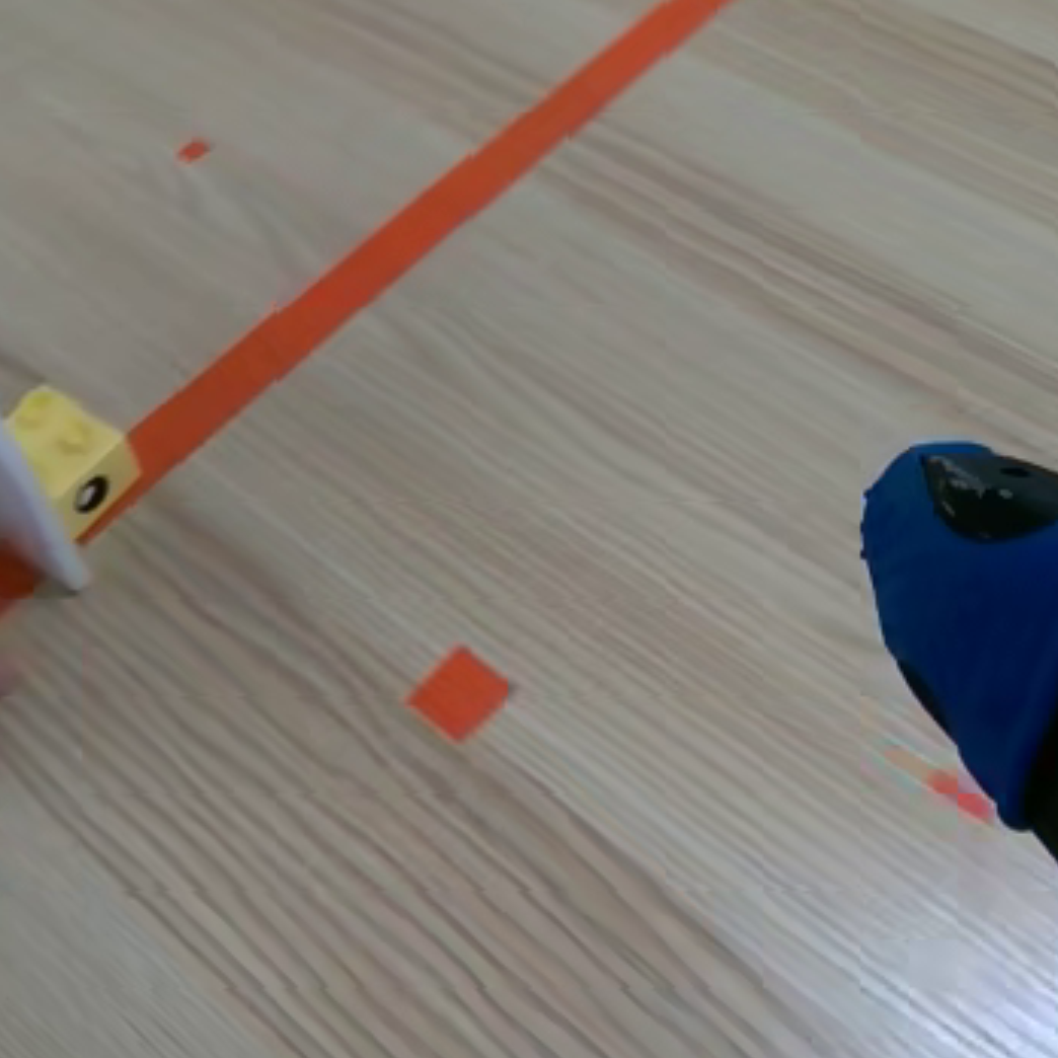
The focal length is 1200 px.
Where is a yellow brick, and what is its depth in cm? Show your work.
Location: (83, 460)
Edges: (39, 386), (107, 505)
Apparent size = √((107 − 39)² + (505 − 386)²) = 137 px
Physical size ≈ 3.8 cm
Depth = focal length × physical size / apparent size = 1200 × 3.8 / 137 = 33.3 cm
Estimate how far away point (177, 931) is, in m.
0.263
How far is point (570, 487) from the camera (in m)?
0.327
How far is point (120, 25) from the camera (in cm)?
44.3
